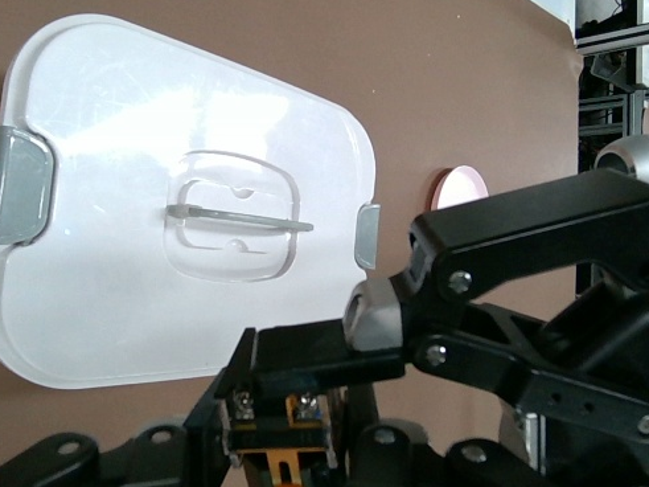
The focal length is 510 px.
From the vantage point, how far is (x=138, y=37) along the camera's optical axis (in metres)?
0.33

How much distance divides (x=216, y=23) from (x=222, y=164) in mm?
242

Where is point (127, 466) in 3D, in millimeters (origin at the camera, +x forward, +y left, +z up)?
(111, 42, -47)

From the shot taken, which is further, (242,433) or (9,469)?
(242,433)

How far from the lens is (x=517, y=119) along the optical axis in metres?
1.05

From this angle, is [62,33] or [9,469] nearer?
[9,469]

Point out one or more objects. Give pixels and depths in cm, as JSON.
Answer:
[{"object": "orange switch", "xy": [283, 469], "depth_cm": 13.1}]

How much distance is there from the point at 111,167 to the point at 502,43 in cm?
89.8

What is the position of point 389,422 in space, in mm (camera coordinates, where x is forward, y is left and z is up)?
(125, -16, -43)

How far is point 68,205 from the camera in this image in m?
0.30

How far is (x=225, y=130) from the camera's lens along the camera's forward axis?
377 mm

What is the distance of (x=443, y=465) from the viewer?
4.52 inches

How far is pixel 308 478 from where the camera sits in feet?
0.42

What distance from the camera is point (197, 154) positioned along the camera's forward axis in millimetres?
363

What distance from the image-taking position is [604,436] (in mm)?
148

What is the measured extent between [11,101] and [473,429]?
0.95 metres

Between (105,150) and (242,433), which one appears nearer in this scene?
(242,433)

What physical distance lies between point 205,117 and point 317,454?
28.7cm
